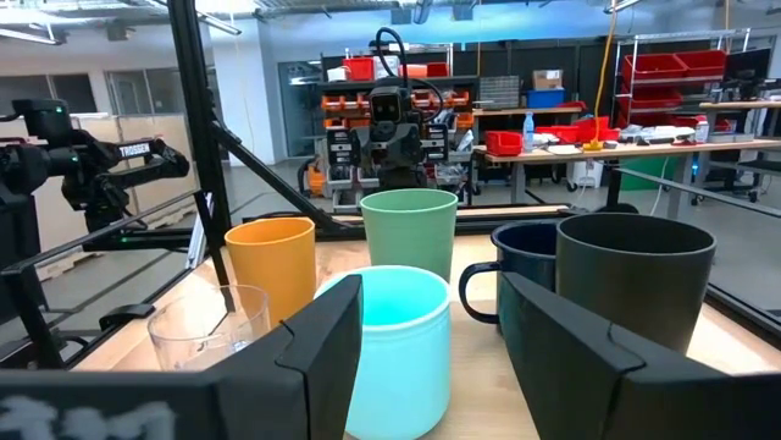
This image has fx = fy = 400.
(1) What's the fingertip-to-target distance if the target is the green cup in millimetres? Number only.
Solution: 202
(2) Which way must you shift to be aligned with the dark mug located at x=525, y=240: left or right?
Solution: right
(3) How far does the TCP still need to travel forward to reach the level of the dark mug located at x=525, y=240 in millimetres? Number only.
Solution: 255
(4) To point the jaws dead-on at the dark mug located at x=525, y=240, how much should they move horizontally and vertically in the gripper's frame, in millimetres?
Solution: right by 118, down by 95
